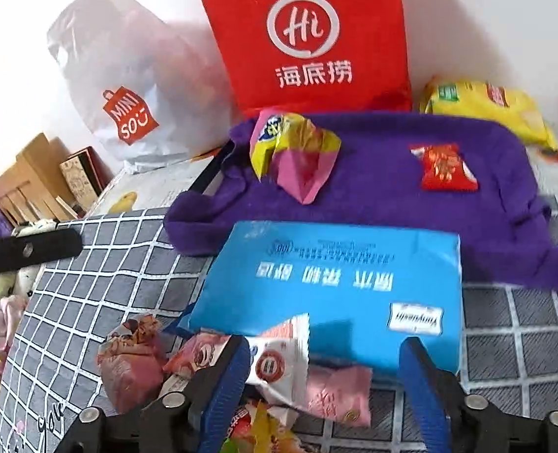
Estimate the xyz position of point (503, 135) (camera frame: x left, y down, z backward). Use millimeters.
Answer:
(-240, -111, -258)

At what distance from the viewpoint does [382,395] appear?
0.16 metres

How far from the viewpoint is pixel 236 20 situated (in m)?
0.31

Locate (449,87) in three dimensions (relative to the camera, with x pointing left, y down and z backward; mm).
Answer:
(-212, -191, -322)

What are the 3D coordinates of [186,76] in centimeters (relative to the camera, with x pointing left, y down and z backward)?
(13.4, -21.1, -37.5)

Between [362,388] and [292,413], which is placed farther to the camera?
[292,413]

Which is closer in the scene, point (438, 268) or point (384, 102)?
point (438, 268)

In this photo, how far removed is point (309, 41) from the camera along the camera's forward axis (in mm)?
304

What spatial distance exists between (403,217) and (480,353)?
133mm

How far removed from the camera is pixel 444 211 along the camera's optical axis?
23.9cm

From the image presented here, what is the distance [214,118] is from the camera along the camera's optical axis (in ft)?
1.38

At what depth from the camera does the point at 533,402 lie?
0.372 ft

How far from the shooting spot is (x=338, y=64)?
1.030 feet

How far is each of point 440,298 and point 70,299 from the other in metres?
0.40

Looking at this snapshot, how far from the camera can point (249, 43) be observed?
1.073ft

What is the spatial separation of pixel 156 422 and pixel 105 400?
0.21 m

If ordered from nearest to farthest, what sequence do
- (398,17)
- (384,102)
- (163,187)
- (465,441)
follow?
(465,441)
(398,17)
(384,102)
(163,187)

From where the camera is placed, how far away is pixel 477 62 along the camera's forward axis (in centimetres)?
33.1

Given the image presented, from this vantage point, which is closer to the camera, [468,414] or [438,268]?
[468,414]

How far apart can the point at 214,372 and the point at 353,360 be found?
75 millimetres

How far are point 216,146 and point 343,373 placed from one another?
39.3cm

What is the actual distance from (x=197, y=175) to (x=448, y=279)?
350mm

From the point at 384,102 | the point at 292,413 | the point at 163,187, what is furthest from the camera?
the point at 163,187
